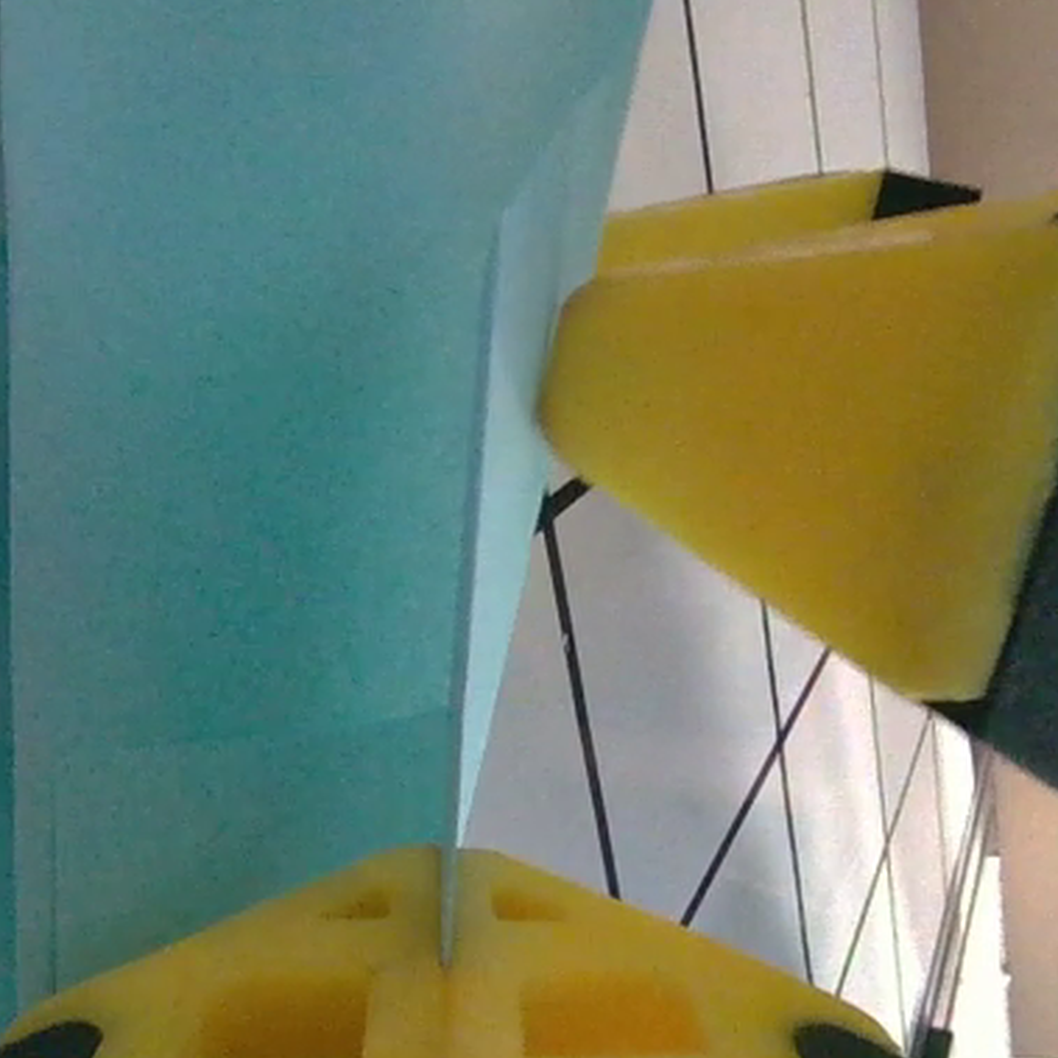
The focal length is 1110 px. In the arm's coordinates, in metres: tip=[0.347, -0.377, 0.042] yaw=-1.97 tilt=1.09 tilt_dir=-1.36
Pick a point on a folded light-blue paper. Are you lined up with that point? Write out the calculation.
Folded light-blue paper: pixel (252, 333)
Going straight down, the gripper lands at: (179, 858)
Gap right in the image ≈ 0.009 m
Gap up in the image ≈ 0.055 m
Image right, in the arm's axes = (cos(yaw), sin(yaw)) = (cos(-1.97), sin(-1.97)) = (-0.389, -0.921)
Image up, in the arm's axes = (-sin(yaw), cos(yaw)) = (0.921, -0.389)
Move = gap right · image right + gap up · image up = 0.009 · (-0.389, -0.921) + 0.055 · (0.921, -0.389) = (0.047, -0.030) m
Target = tip + move = (0.347, -0.377) + (0.047, -0.030) = (0.394, -0.407) m
Distance to move = √(0.047² + (-0.030)²) = 0.056 m
Lined up (within 0.02 m)? 0.056 ≥ 0.02, so no
